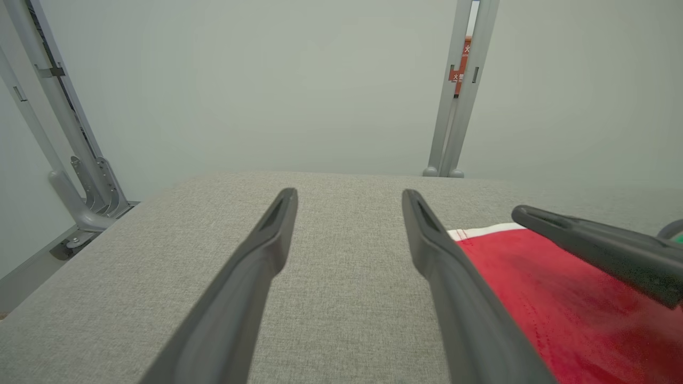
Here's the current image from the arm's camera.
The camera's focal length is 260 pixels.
The scene depth at point (131, 365) is 17.5 centimeters.
The distance from the camera to point (551, 25) is 52.3 centimeters.
The garment @ (560, 309) appears at a camera distance of 14.8 centimeters.
From the look of it, point (238, 69) is 61.8 centimeters from the camera.
